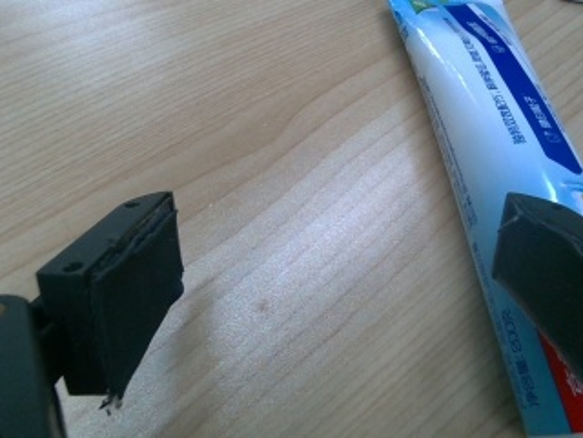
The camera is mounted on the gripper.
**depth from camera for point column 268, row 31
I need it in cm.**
17.8 cm

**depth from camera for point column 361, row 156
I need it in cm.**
14.9 cm

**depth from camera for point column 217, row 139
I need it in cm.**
14.9 cm

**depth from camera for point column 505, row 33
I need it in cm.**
15.3 cm

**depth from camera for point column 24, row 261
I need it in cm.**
12.6 cm

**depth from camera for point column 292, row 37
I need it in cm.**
17.7 cm

